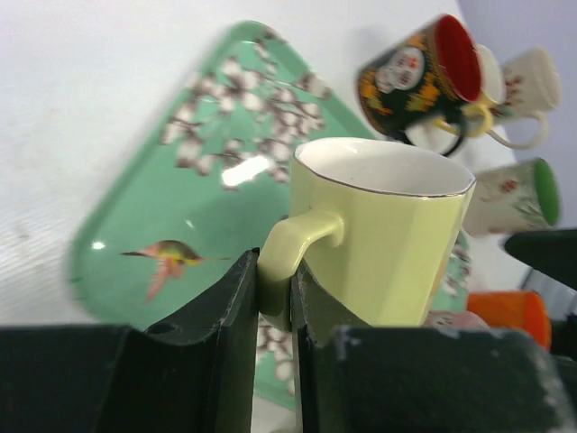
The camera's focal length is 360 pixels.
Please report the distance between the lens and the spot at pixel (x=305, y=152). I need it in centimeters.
18 centimeters
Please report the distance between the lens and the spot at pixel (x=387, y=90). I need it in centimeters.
41 centimeters
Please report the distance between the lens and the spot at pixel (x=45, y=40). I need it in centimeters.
24 centimeters
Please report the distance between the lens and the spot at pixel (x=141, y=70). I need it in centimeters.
28 centimeters
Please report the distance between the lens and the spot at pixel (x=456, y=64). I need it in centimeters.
43 centimeters
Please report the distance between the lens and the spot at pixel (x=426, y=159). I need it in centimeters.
18 centimeters
